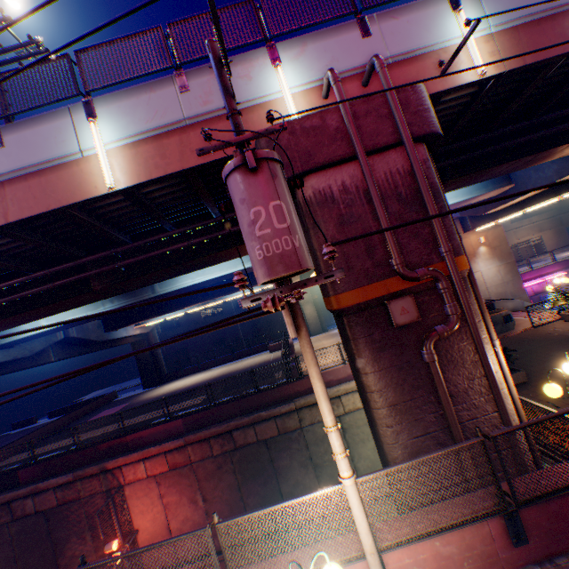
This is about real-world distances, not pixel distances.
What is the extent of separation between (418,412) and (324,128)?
670 centimetres

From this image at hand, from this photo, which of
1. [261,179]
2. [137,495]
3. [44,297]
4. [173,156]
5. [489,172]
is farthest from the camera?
[137,495]

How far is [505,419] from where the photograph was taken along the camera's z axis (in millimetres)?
5910

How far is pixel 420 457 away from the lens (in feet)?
14.9

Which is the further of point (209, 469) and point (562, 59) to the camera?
point (209, 469)

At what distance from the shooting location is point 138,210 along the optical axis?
9.27m

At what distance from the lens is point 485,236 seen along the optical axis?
940 inches

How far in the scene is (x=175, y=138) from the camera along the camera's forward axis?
7.41m

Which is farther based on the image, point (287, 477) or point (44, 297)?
point (287, 477)

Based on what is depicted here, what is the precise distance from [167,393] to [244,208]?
3004cm

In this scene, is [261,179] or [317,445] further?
[317,445]

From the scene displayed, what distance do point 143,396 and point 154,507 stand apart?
18444 millimetres

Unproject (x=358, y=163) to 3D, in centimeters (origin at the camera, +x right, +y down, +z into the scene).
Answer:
(167, -272, 639)

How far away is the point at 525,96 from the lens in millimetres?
9031

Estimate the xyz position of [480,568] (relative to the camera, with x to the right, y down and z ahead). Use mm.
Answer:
(3182, 4610, 4617)

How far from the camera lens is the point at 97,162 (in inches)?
291

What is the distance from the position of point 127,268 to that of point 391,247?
9.36 metres

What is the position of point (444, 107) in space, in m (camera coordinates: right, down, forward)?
(4.93, -5.45, 8.74)

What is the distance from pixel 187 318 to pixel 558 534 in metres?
48.2

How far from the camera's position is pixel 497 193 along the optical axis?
1770cm

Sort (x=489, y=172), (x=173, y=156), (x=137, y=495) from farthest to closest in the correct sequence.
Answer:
(x=137, y=495)
(x=489, y=172)
(x=173, y=156)

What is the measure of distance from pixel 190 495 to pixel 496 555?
48.4ft

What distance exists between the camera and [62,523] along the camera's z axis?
1478 cm
